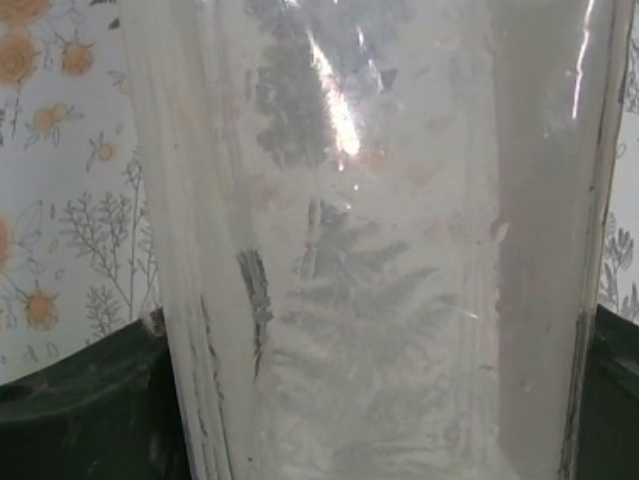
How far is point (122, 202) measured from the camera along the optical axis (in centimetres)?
36.9

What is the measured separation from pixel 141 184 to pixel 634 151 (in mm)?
260

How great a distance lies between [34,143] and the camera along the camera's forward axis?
0.382 m

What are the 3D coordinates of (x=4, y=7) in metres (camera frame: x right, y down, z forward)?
(-0.183, -0.135, 0.393)

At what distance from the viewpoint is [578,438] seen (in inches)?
4.01

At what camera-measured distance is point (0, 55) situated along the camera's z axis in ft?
1.282

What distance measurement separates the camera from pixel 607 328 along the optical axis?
0.097 meters

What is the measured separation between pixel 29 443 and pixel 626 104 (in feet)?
1.072

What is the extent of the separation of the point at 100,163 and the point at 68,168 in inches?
0.73

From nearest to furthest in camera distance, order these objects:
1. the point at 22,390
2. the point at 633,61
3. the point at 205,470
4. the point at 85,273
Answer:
1. the point at 22,390
2. the point at 205,470
3. the point at 633,61
4. the point at 85,273

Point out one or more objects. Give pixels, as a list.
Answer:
- bottle (375,170)

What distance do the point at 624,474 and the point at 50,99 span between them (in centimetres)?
37.2

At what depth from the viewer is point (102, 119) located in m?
0.375

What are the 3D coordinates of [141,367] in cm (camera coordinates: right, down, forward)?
(-2.3, 1.7, 9.2)

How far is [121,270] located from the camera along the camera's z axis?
0.366m

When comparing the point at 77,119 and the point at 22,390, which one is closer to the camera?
the point at 22,390

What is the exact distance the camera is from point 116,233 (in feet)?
1.208
